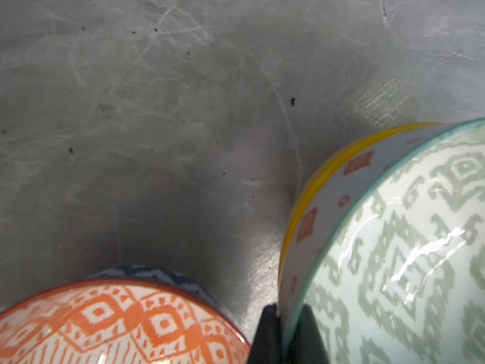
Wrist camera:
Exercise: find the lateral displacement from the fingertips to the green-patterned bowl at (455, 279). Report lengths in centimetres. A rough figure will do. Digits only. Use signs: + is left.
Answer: -7
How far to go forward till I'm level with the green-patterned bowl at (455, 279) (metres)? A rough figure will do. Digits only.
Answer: 0.03
